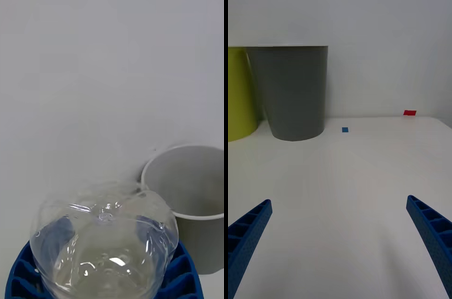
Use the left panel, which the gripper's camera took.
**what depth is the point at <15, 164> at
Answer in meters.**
0.353 m

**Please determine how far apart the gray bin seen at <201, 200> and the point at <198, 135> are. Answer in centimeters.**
15.8 cm

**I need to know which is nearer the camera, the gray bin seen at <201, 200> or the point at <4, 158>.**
the point at <4, 158>

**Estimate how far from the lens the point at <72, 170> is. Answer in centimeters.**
41.8 cm

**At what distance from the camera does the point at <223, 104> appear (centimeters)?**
62.1 cm

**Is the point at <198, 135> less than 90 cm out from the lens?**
yes

